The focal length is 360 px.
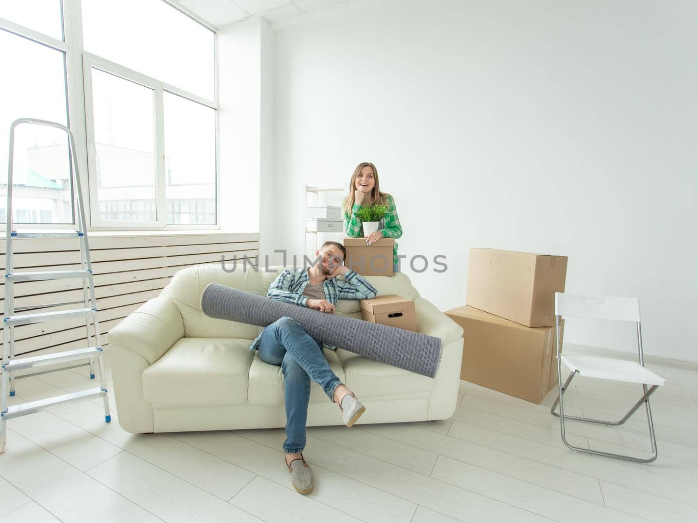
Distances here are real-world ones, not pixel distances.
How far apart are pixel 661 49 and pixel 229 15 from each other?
12.9 ft

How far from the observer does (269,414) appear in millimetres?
1776

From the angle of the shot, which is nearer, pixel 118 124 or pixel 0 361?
pixel 0 361

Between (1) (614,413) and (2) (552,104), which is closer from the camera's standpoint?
(1) (614,413)

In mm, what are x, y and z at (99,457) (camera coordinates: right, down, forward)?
(-1127, 884, 1595)

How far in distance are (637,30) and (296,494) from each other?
376 cm

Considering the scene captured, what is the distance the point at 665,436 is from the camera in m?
2.00

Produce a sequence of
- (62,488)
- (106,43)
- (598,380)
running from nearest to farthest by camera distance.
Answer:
(62,488) < (598,380) < (106,43)

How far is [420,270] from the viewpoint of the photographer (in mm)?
3676

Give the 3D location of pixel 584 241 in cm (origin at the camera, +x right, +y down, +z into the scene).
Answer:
(190, -16, 304)

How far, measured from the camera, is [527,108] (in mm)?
3130

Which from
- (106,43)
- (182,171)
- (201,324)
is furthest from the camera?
(182,171)

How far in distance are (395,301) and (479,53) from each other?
256 centimetres

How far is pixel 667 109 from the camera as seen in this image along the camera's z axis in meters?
2.74

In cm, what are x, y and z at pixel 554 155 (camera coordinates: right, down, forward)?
(168, -87, 307)

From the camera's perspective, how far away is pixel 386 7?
11.7ft

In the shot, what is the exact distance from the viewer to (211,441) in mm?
1740

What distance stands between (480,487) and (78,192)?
2413 mm

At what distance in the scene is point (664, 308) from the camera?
2868mm

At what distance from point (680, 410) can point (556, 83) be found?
246 cm

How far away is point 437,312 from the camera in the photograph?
2.25 metres

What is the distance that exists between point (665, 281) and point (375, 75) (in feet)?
10.00

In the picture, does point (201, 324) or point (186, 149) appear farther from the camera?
point (186, 149)
